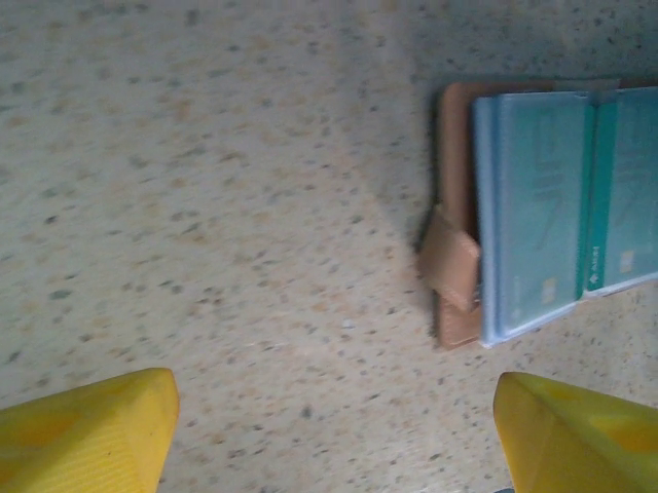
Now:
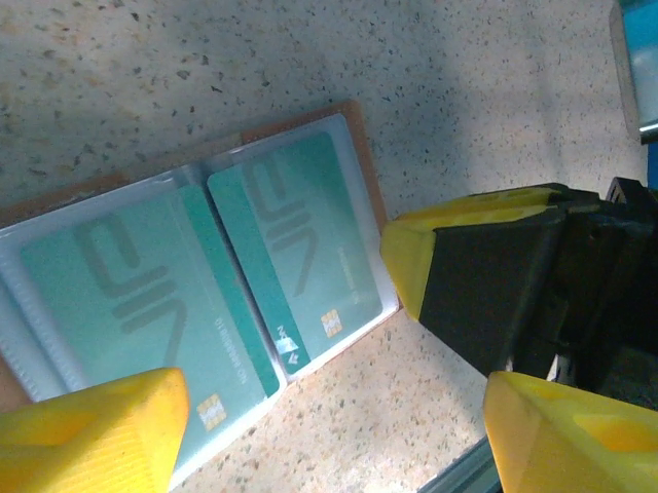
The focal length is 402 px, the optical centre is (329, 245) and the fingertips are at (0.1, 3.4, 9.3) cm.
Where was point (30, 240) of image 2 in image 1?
[518, 108]
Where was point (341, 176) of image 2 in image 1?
out of view
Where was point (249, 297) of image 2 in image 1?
[588, 213]
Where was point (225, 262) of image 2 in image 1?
[586, 176]
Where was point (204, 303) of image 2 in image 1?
[570, 202]
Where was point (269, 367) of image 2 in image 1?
[581, 276]
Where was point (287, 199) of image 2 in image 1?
[637, 144]
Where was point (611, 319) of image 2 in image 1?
out of view
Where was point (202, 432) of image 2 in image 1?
[538, 303]
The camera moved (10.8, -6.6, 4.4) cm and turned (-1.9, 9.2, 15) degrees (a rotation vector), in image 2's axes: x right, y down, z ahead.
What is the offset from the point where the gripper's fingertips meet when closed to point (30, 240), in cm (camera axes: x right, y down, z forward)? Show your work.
Same point in image 1: (518, 108)
Lens distortion: small
Without the rotation = (518, 108) rotated by (1.9, -9.2, -15) degrees = (406, 66)
Disparity in x = 406 - 30 = 376 px
Pixels from centre = 406 - 329 = 77 px
Depth = (focal length · move right - pixels from centre · move ahead) / disparity = (402 · 10.8 - 77 · 4.4) / 376 = (4341.6 - 338.8) / 376 = 4002.8 / 376 = 10.6 cm
Right of the camera = (x - centre x) · depth / focal length = (30 - 329) · 10.6 / 402 = -7.9 cm
Down from the camera = (y - centre y) · depth / focal length = (240 - 245) · 10.6 / 402 = -0.1 cm
From the fingertips = (right, down, depth) - fingertips = (-7.9, -0.1, 10.6) - (0.1, 3.4, 9.3) = (-8.0, -3.5, 1.3) cm
Is that point where the fingertips would close? no
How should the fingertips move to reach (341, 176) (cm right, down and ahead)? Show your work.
Same point in image 1: out of view, so can't triangulate
Depth by eye ≈ 16.8 cm
Right of the camera = (x - centre x) · depth / focal length = (341 - 329) · 16.8 / 402 = 0.5 cm
Down from the camera = (y - centre y) · depth / focal length = (176 - 245) · 16.8 / 402 = -2.9 cm
From the fingertips = (right, down, depth) - fingertips = (0.5, -2.9, 16.8) - (0.1, 3.4, 9.3) = (0.4, -6.3, 7.5) cm
Is that point where the fingertips would close? no
